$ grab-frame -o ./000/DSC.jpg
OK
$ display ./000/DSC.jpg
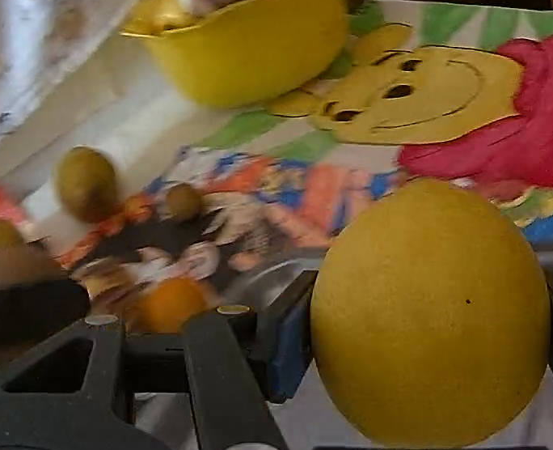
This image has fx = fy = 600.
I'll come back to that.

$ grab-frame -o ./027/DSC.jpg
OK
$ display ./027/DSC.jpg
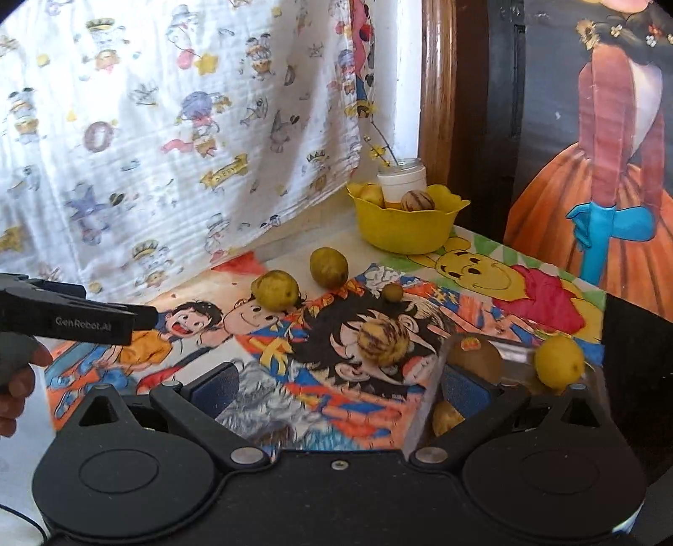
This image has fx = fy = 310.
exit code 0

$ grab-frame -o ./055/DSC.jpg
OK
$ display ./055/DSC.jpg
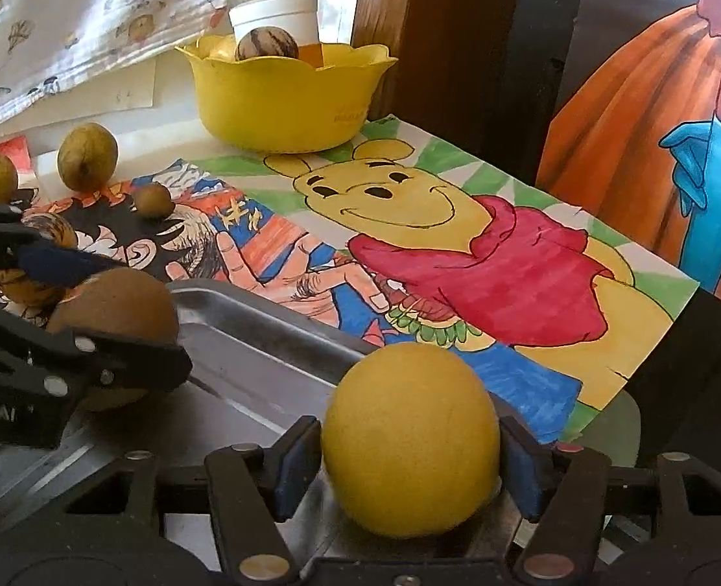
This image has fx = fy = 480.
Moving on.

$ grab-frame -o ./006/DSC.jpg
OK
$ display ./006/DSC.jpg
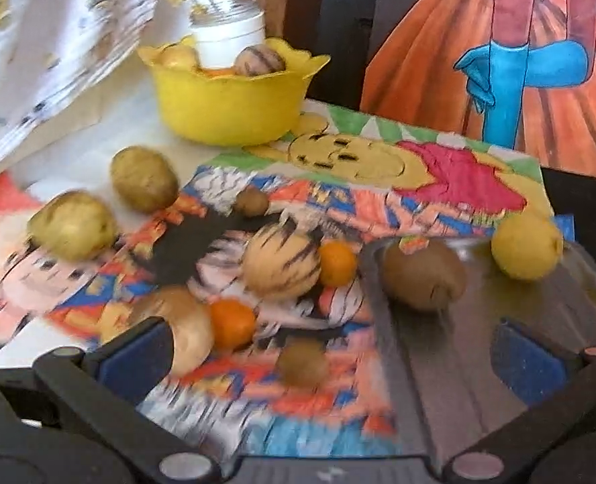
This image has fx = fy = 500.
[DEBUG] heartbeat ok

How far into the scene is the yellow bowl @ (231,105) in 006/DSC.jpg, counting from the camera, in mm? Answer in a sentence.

It's about 492 millimeters away.

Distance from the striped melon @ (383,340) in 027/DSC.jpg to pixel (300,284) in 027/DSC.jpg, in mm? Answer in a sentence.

The distance is about 195 millimeters.

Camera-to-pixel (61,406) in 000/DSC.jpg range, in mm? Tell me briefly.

About 70 millimeters from the camera.

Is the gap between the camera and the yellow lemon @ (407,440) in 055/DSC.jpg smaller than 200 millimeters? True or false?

True

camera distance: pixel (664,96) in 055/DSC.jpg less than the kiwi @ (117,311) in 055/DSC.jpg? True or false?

False

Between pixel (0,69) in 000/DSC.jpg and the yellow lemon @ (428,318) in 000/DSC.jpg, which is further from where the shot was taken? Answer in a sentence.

Pixel (0,69) in 000/DSC.jpg is more distant.

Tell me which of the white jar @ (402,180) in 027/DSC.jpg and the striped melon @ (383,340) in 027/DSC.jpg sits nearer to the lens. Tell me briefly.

The striped melon, it seems.

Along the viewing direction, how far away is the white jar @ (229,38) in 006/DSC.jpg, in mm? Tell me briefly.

Approximately 481 millimeters.

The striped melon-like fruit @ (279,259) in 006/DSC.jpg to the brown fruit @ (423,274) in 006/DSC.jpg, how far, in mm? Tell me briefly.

94 millimeters or so.

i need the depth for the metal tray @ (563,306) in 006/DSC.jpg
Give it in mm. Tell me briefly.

Estimated at 342 millimeters.

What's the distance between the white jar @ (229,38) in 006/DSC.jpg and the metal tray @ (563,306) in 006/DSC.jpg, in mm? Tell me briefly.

~406 millimeters

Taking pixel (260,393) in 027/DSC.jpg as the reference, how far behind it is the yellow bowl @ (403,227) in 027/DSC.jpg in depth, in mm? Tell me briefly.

Just about 202 millimeters.

